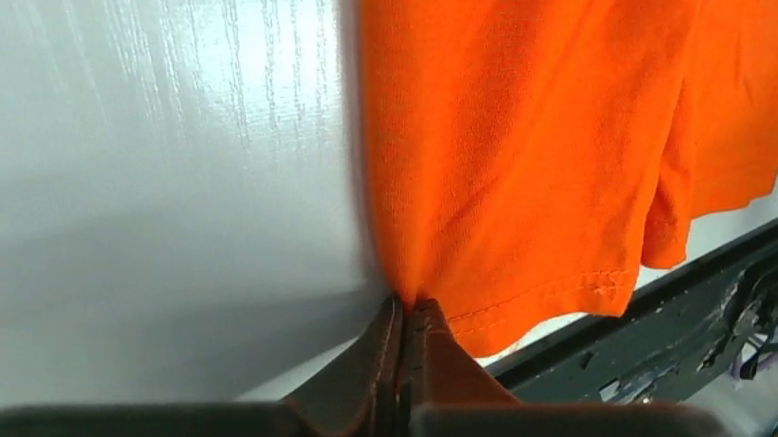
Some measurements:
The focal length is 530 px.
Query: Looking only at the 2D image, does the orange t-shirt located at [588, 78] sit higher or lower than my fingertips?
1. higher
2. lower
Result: 1. higher
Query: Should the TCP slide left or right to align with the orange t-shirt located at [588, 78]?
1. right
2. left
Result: 1. right
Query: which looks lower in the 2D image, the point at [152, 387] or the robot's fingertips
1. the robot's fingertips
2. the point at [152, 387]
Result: 2. the point at [152, 387]
